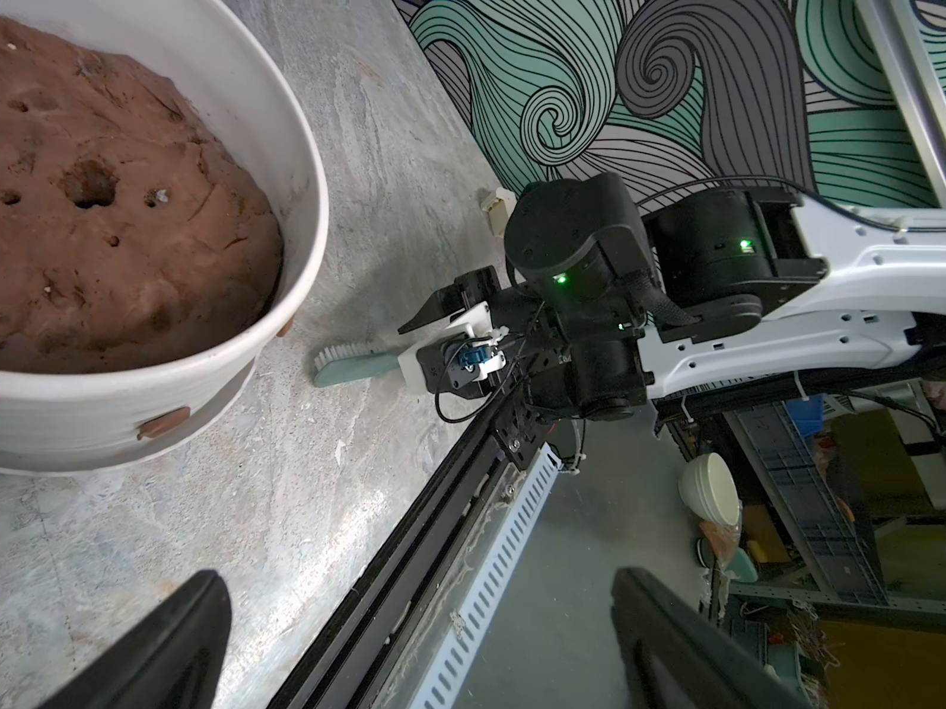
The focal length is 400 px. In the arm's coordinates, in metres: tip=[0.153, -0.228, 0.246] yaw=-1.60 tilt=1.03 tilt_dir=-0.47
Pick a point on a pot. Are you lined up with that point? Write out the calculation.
Pot: pixel (105, 406)
Where the gripper would land if lowered vertically: (217, 561)
Gap right in the image ≈ -0.074 m
Gap up in the image ≈ 0.049 m
Image right, in the arm's axes = (cos(yaw), sin(yaw)) = (cos(-1.60), sin(-1.60)) = (-0.029, -1.000)
Image up, in the arm's axes = (-sin(yaw), cos(yaw)) = (1.000, -0.029)
Move = gap right × image right + gap up × image up = -0.074 × (-0.029, -1.000) + 0.049 × (1.000, -0.029) = (0.051, 0.073) m
New position = tip + move = (0.153, -0.228) + (0.051, 0.073) = (0.204, -0.155) m
Distance to move = √(0.051² + 0.073²) = 0.089 m
Lined up (within 0.02 m)? 0.089 ≥ 0.02, so no
